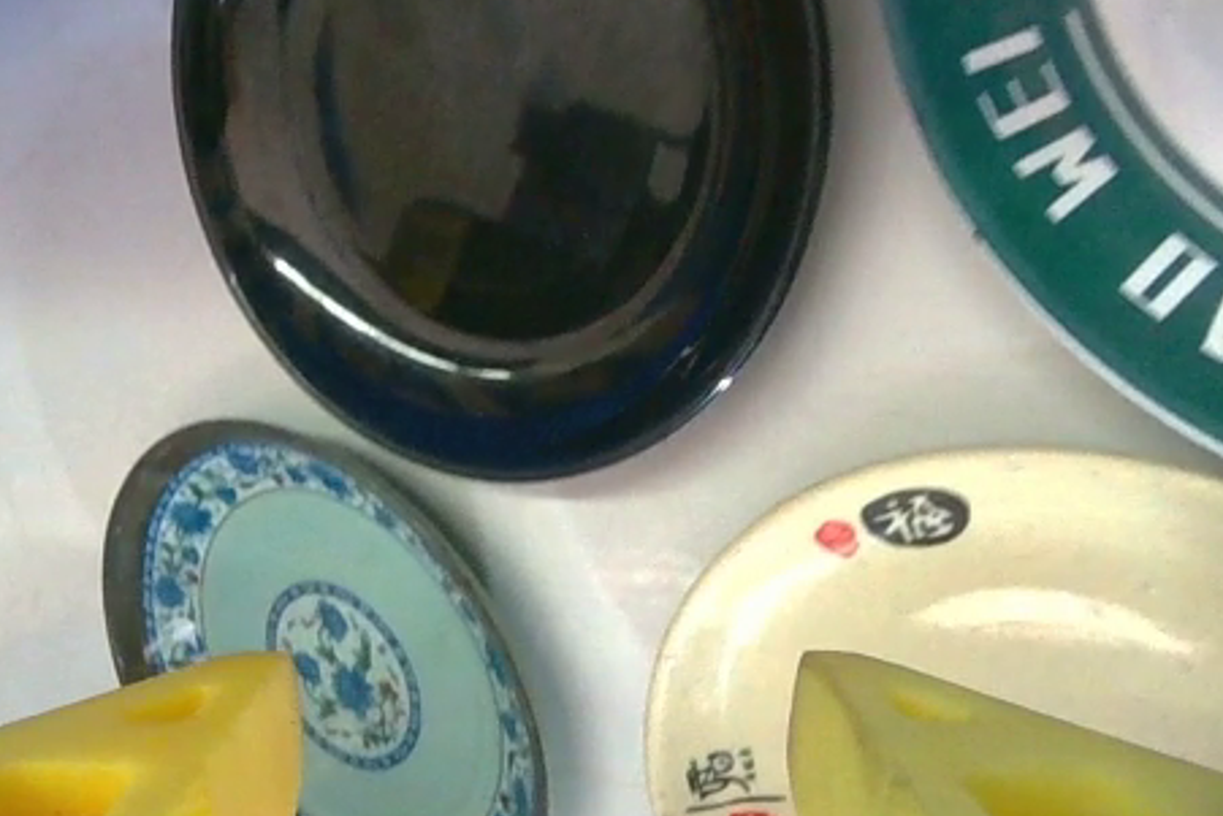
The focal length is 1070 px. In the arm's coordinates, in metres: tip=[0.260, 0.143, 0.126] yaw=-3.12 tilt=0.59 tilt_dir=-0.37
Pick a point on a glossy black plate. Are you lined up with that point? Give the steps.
Glossy black plate: pixel (494, 71)
Going straight down, the gripper lands at: (883, 380)
Offset right in the image ~ -0.078 m
Offset up in the image ~ 0.052 m
Image right, in the arm's axes = (cos(yaw), sin(yaw)) = (cos(-3.12), sin(-3.12)) = (-1.000, -0.022)
Image up, in the arm's axes = (-sin(yaw), cos(yaw)) = (0.022, -1.000)
Move = offset right * image right + offset up * image up = -0.078 * (-1.000, -0.022) + 0.052 * (0.022, -1.000) = (0.079, -0.050) m
Goal = tip + move = (0.260, 0.143) + (0.079, -0.050) = (0.339, 0.093) m
Length of the move = sqrt(0.079**2 + (-0.050)**2) = 0.093 m
Lined up (within 0.02 m)? 0.093 >= 0.02, so no
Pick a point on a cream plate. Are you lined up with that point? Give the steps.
Cream plate: pixel (1080, 614)
Going straight down, the gripper lands at: (883, 380)
Offset right in the image ~ 0.036 m
Offset up in the image ~ -0.034 m
Image right, in the arm's axes = (cos(yaw), sin(yaw)) = (cos(-3.12), sin(-3.12)) = (-1.000, -0.022)
Image up, in the arm's axes = (-sin(yaw), cos(yaw)) = (0.022, -1.000)
Move = offset right * image right + offset up * image up = 0.036 * (-1.000, -0.022) + (-0.034) * (0.022, -1.000) = (-0.037, 0.033) m
Goal = tip + move = (0.260, 0.143) + (-0.037, 0.033) = (0.223, 0.176) m
Length of the move = sqrt((-0.037)**2 + 0.033**2) = 0.050 m
Lined up (within 0.02 m)? 0.050 >= 0.02, so no
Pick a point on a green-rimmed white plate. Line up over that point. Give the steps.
Green-rimmed white plate: pixel (1189, 28)
Going straight down, the gripper lands at: (883, 380)
Offset right in the image ~ 0.039 m
Offset up in the image ~ 0.059 m
Image right, in the arm's axes = (cos(yaw), sin(yaw)) = (cos(-3.12), sin(-3.12)) = (-1.000, -0.022)
Image up, in the arm's axes = (-sin(yaw), cos(yaw)) = (0.022, -1.000)
Move = offset right * image right + offset up * image up = 0.039 * (-1.000, -0.022) + 0.059 * (0.022, -1.000) = (-0.038, -0.060) m
Goal = tip + move = (0.260, 0.143) + (-0.038, -0.060) = (0.222, 0.083) m
Length of the move = sqrt((-0.038)**2 + (-0.060)**2) = 0.071 m
Lined up before the move (within 0.02 m)? 0.071 >= 0.02, so no
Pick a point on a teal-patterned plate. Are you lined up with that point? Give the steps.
Teal-patterned plate: pixel (334, 665)
Going straight down, the gripper lands at: (883, 380)
Offset right in the image ~ -0.134 m
Offset up in the image ~ -0.101 m
Image right, in the arm's axes = (cos(yaw), sin(yaw)) = (cos(-3.12), sin(-3.12)) = (-1.000, -0.022)
Image up, in the arm's axes = (-sin(yaw), cos(yaw)) = (0.022, -1.000)
Move = offset right * image right + offset up * image up = -0.134 * (-1.000, -0.022) + (-0.101) * (0.022, -1.000) = (0.132, 0.104) m
Goal = tip + move = (0.260, 0.143) + (0.132, 0.104) = (0.392, 0.247) m
Length of the move = sqrt(0.132**2 + 0.104**2) = 0.168 m
Lined up (within 0.02 m)? 0.168 >= 0.02, so no
